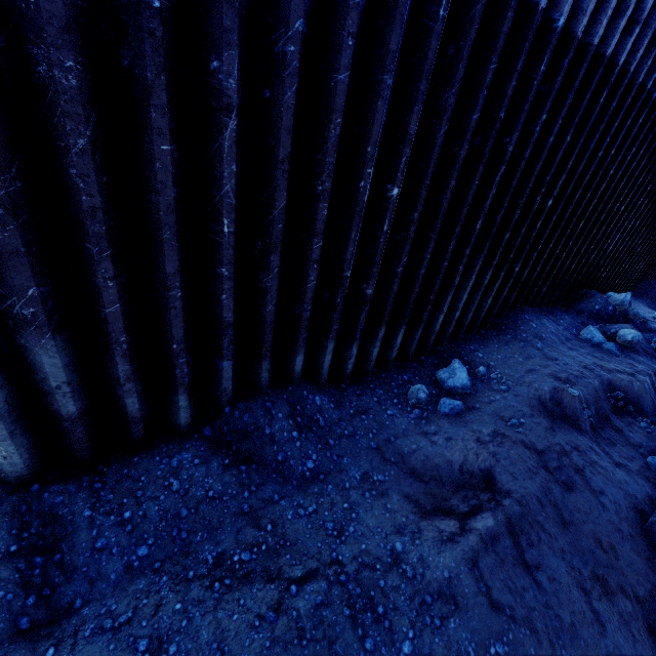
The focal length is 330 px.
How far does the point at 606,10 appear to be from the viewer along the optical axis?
424cm

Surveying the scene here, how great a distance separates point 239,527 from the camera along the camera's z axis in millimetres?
3590

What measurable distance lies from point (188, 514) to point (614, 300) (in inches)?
445

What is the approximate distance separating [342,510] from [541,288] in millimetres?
7349

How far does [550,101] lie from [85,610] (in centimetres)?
786

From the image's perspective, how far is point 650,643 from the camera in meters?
4.13

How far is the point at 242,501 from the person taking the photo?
12.3 feet

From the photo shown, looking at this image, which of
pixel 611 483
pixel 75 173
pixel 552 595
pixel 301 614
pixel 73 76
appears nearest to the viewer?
pixel 73 76

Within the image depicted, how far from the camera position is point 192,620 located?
2.95 metres

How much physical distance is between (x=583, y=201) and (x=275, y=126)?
705cm

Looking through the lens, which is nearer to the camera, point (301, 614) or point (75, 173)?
point (75, 173)

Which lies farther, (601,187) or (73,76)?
(601,187)

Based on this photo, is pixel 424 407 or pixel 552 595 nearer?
pixel 552 595

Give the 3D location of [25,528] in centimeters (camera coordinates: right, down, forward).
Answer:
(-281, 186, 304)

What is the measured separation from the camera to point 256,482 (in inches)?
155

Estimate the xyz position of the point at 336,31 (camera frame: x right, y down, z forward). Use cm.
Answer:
(7, -243, 269)

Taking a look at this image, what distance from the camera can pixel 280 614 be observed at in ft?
10.1

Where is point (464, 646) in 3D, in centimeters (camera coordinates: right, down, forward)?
(134, 312, 321)

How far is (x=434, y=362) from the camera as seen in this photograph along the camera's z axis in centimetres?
634

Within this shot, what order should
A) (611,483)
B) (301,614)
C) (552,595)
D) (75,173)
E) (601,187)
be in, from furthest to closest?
(601,187)
(611,483)
(552,595)
(301,614)
(75,173)

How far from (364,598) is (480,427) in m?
2.99

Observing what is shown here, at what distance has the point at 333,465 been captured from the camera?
14.3 ft

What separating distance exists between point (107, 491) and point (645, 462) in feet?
26.9
